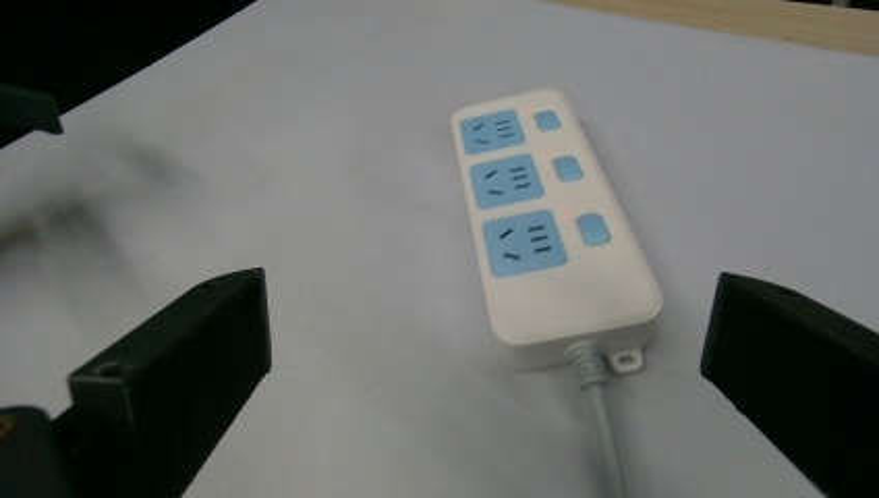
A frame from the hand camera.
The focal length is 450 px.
will need to grip the power strip at x=569, y=283, how wide is it -> About 6.9 centimeters.
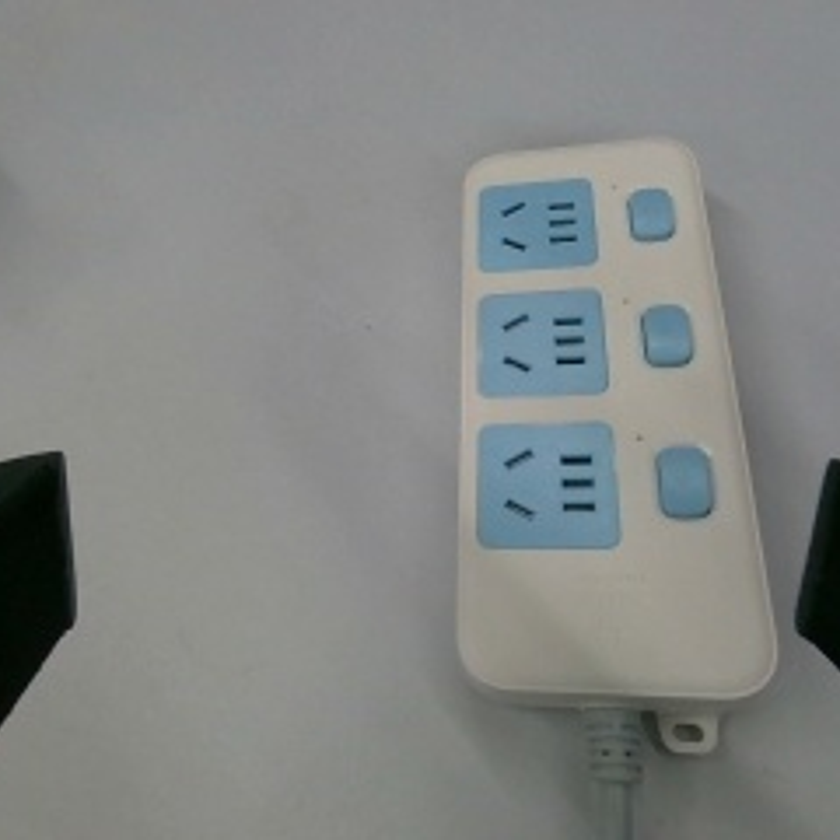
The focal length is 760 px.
will need to grip the white power strip at x=617, y=617, how wide is it -> About 6.8 centimeters.
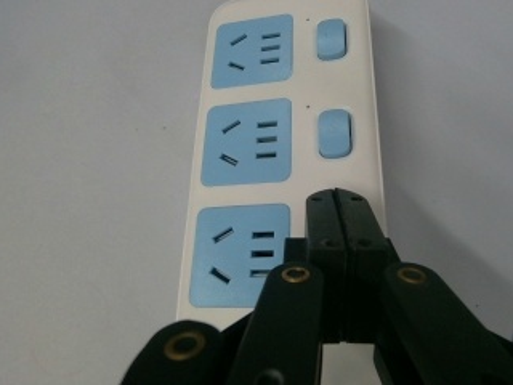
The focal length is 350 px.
will need to grip the small blue switch at x=334, y=117, how wide is it -> About 1.1 centimeters.
